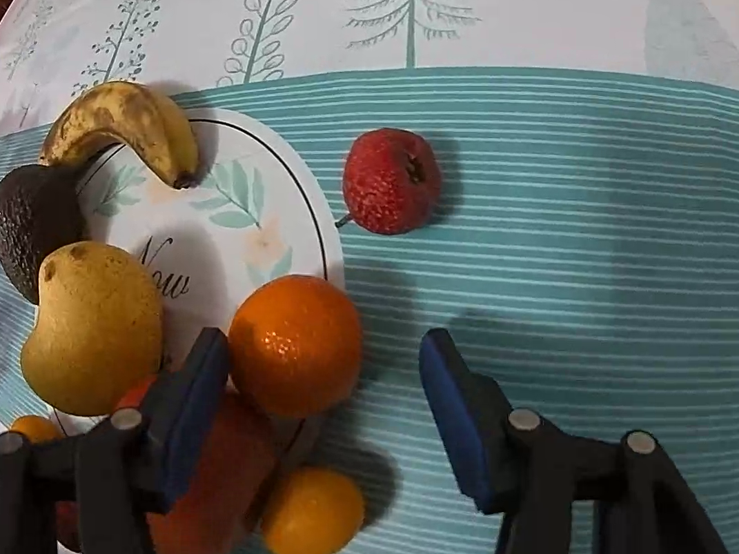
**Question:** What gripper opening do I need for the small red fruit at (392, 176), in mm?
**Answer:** Approx. 31 mm

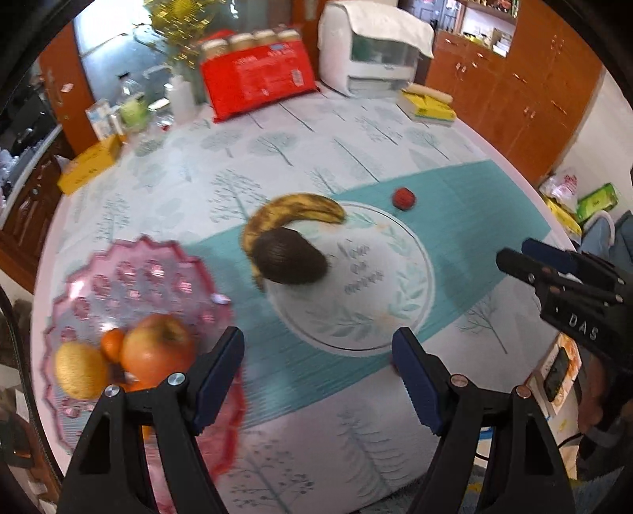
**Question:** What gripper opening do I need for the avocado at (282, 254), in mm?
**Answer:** Approx. 70 mm

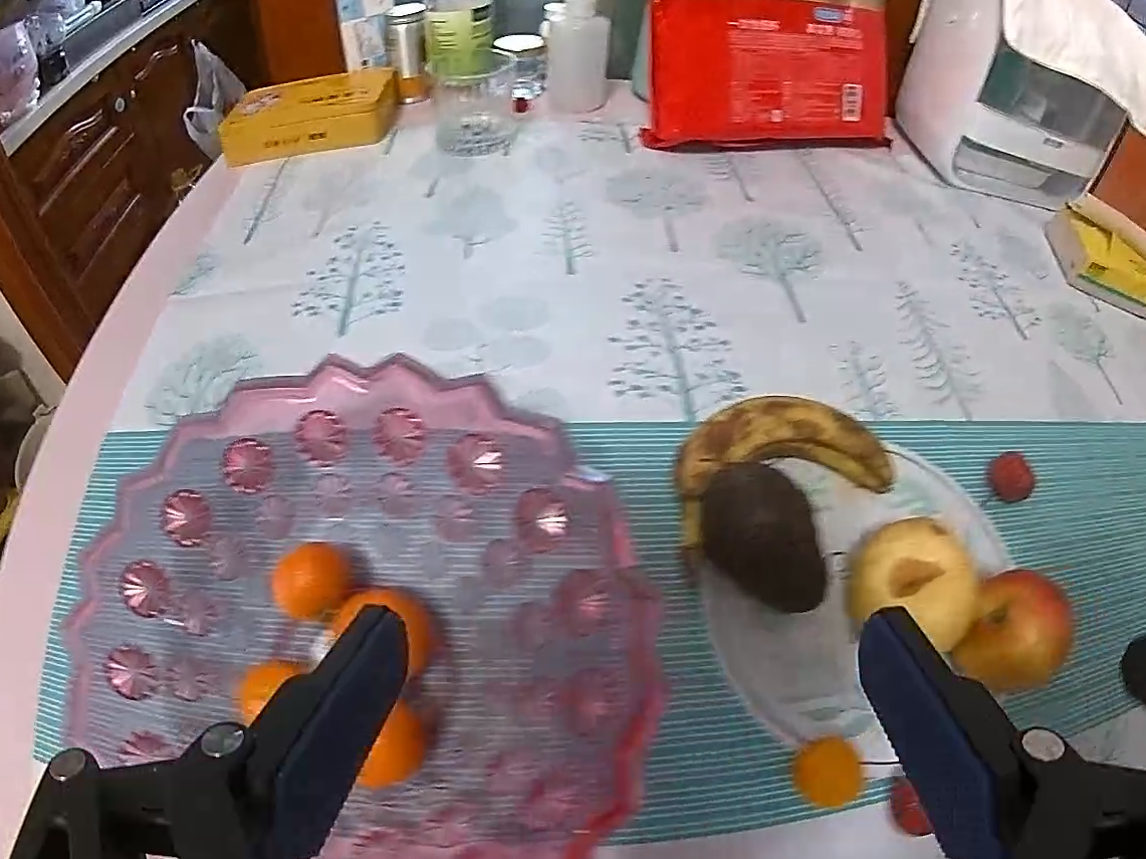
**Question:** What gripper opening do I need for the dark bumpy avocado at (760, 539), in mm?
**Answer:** Approx. 54 mm

